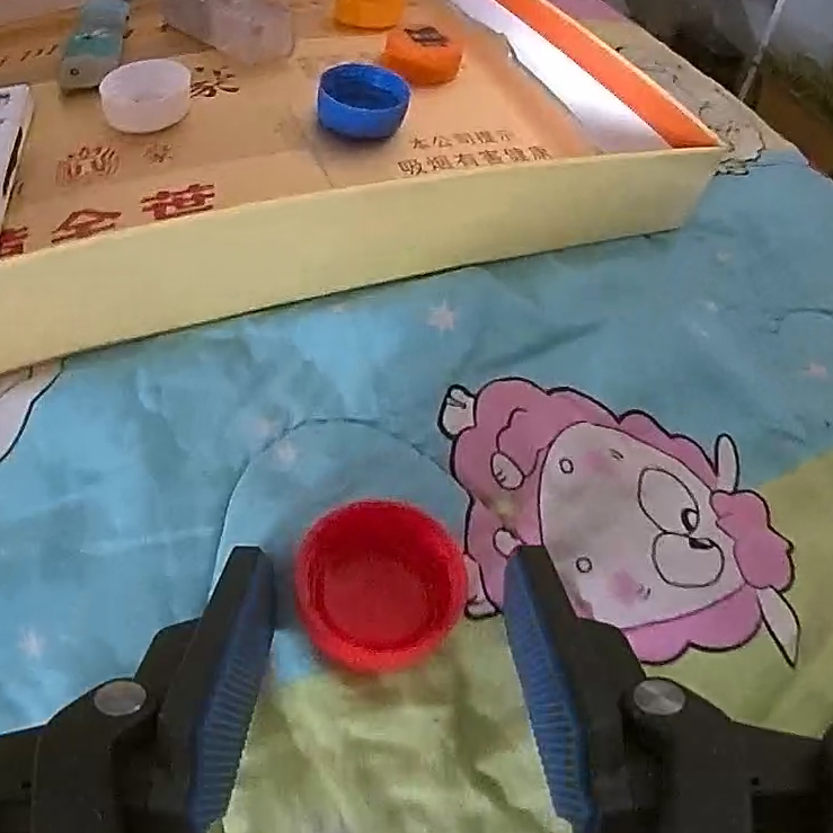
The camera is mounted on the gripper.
Operator: Width of the red cap at (381,594) please.
Robot: 3.0 centimetres.
Operator: i need the depth for the shallow box at (223,265)
Robot: 14.8 centimetres.
Operator: So how far is the red cap at (381,594) from the shallow box at (223,265)?
Robot: 7.8 centimetres.
